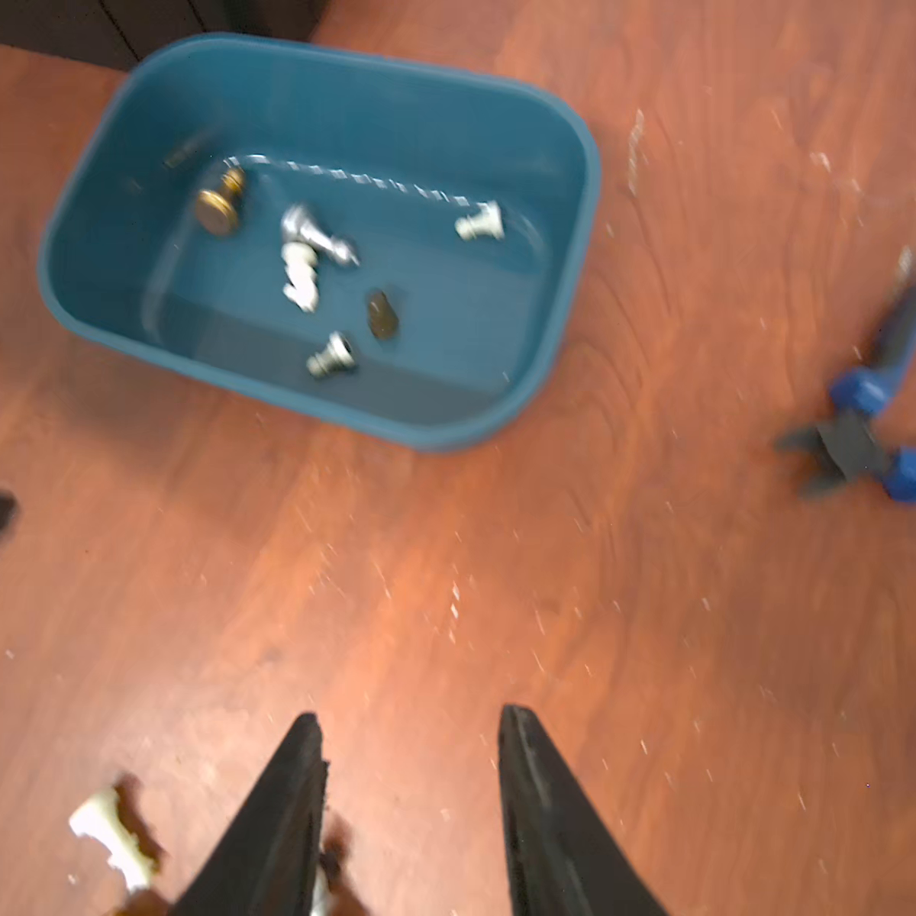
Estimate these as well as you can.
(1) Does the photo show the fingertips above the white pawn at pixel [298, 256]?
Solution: no
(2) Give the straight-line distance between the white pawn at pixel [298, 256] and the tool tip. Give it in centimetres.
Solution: 25.0 cm
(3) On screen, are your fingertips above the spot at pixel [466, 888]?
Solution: yes
